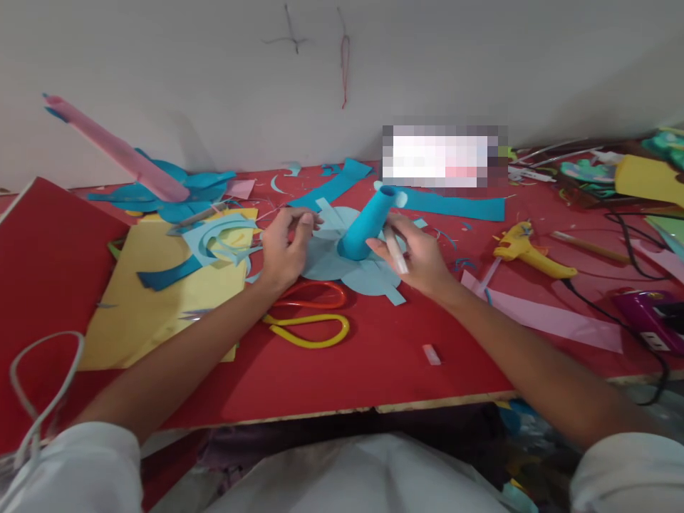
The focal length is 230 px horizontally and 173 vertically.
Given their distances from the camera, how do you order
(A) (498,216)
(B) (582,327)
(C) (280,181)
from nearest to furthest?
1. (B) (582,327)
2. (A) (498,216)
3. (C) (280,181)

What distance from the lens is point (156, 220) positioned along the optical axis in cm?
42.0

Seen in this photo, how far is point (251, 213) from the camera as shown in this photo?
0.430m

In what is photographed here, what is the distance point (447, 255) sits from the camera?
15.09 inches

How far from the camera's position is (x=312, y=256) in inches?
13.97

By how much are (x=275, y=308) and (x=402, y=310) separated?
182 millimetres

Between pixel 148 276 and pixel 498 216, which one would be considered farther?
pixel 498 216

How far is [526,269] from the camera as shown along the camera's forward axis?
0.372 metres

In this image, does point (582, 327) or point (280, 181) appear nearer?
point (582, 327)

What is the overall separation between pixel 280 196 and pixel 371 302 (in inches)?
12.82

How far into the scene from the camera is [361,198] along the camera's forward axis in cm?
45.3

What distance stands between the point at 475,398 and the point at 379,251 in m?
0.259

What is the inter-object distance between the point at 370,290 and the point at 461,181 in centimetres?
50.4

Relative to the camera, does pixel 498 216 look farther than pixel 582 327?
Yes

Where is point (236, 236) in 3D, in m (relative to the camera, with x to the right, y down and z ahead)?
(-0.191, -0.048, 0.401)

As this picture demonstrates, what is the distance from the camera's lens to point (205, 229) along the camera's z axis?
400 millimetres

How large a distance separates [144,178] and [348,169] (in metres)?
0.375

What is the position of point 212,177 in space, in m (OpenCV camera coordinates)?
(-0.273, -0.218, 0.466)

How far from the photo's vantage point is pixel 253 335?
0.306 meters

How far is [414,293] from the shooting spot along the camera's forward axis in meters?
0.333

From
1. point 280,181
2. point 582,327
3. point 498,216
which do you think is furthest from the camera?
point 280,181

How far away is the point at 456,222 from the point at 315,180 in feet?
0.981

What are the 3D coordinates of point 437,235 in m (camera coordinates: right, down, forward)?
(0.166, -0.048, 0.404)
